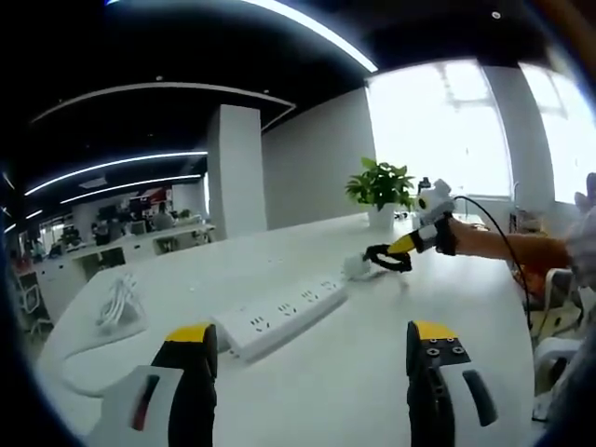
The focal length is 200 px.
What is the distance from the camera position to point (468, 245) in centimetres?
27.6

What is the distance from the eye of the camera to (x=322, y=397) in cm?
13.1

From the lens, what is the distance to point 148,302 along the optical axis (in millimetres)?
312

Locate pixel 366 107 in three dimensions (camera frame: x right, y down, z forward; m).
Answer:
(0.785, -1.683, 2.150)

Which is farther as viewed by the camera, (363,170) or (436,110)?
(363,170)

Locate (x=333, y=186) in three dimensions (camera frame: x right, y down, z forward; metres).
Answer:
(0.381, -0.682, 2.783)

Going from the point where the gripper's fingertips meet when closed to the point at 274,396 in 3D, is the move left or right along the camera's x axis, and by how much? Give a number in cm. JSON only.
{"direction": "left", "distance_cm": 2.8}

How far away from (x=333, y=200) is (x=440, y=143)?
1.687 m

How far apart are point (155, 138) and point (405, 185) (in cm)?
451.5

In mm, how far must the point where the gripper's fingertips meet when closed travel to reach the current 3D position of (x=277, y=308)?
137

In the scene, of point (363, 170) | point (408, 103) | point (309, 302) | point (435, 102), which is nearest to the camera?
point (309, 302)

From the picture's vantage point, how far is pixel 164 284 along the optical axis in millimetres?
417

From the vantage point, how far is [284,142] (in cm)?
329.7

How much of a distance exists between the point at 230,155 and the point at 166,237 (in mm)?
1492

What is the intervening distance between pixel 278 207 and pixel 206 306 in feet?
11.407

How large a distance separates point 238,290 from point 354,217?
3.987 ft

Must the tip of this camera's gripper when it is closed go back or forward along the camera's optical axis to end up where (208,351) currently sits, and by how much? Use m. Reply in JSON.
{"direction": "back", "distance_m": 0.050}

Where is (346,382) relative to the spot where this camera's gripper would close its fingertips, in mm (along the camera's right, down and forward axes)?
(40, 91, 22)

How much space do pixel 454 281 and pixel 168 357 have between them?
43.0 centimetres

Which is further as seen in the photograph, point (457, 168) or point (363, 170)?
point (363, 170)

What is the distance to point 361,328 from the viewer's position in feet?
0.760

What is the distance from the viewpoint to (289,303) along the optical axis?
10.26 inches

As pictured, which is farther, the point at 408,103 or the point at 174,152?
the point at 174,152

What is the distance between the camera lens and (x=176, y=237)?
2.183 metres

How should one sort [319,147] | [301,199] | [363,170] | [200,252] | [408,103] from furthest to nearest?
[301,199], [319,147], [363,170], [408,103], [200,252]

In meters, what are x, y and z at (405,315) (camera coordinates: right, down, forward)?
(0.141, 0.117, 0.240)

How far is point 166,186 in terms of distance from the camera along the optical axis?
4.031 m
